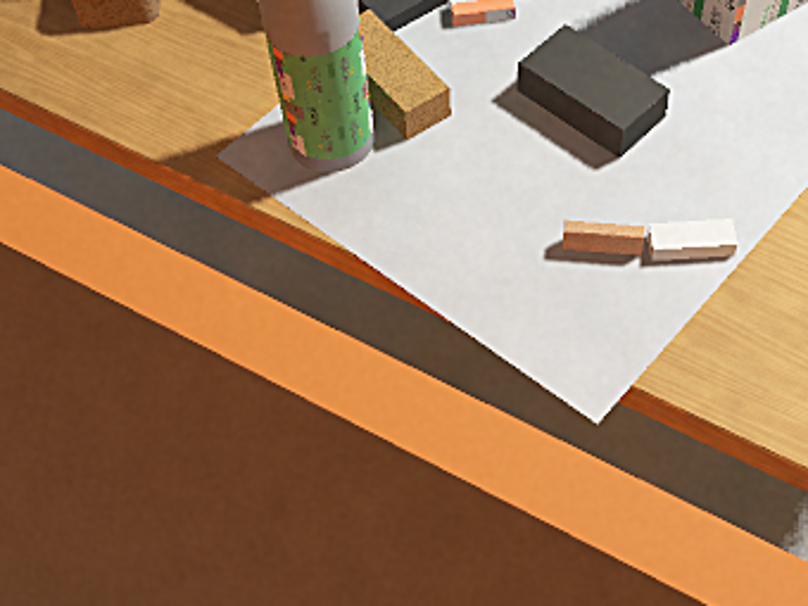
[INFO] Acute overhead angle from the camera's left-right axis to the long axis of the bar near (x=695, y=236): 2 deg
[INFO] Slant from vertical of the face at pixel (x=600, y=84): 90 deg
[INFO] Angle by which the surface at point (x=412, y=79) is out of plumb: 90 deg
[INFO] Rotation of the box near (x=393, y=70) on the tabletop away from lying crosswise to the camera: 55 deg
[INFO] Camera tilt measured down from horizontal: 56 deg
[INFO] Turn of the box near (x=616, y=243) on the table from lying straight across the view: 8 deg
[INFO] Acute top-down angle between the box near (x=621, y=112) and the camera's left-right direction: 44 deg
